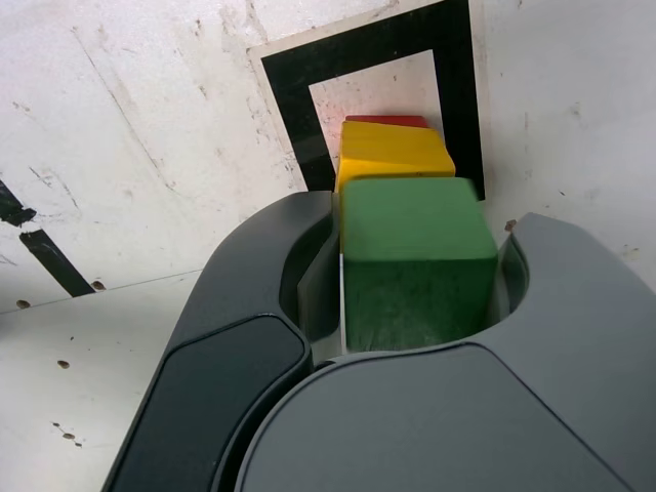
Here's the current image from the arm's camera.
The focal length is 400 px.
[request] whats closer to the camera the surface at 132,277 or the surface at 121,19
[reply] The surface at 121,19.
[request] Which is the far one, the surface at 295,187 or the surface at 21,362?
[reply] The surface at 21,362.
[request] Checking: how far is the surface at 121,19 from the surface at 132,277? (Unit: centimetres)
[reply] About 15.9 cm.
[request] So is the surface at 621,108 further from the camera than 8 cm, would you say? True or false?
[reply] True.
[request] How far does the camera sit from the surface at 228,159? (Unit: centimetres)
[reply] About 22.1 cm.
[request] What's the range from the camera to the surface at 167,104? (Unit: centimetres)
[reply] About 20.4 cm.
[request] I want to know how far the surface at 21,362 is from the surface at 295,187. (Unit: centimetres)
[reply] About 28.6 cm.
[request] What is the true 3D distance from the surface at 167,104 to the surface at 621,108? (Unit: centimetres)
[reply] About 22.9 cm.
